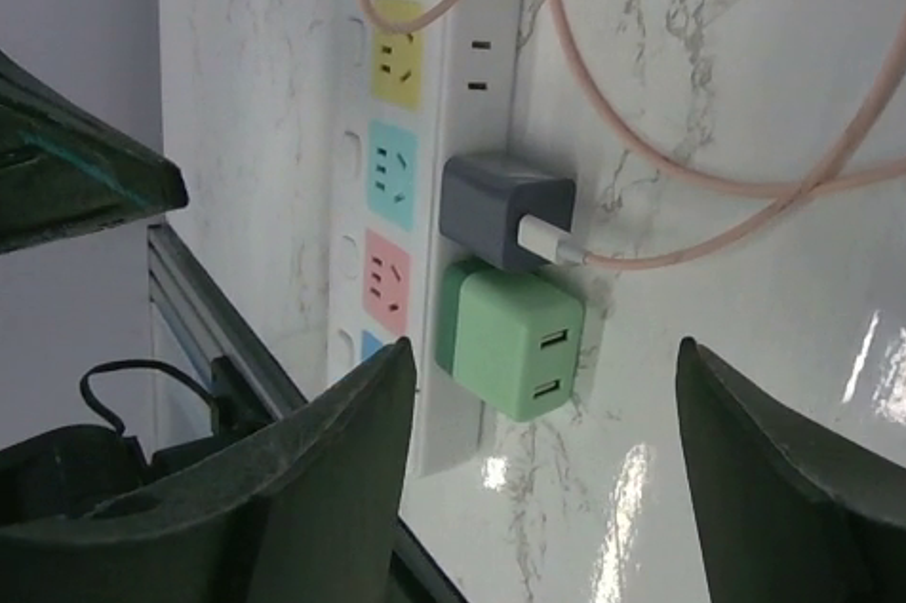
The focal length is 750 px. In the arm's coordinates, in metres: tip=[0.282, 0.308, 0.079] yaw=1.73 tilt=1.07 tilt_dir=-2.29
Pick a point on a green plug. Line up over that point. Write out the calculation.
Green plug: pixel (511, 341)
Spot straight below the gripper: (742, 314)
Gap right in the image ≈ -0.066 m
Gap up in the image ≈ -0.015 m
Image right, in the arm's axes = (cos(yaw), sin(yaw)) = (cos(1.73), sin(1.73)) = (-0.159, 0.987)
Image up, in the arm's axes = (-sin(yaw), cos(yaw)) = (-0.987, -0.159)
Move = gap right * image right + gap up * image up = -0.066 * (-0.159, 0.987) + (-0.015) * (-0.987, -0.159) = (0.025, -0.063) m
Goal = tip + move = (0.282, 0.308) + (0.025, -0.063) = (0.307, 0.245) m
Length of the move = sqrt(0.025^2 + (-0.063)^2) = 0.068 m
Already lined up (within 0.02 m)? 0.068 >= 0.02, so no
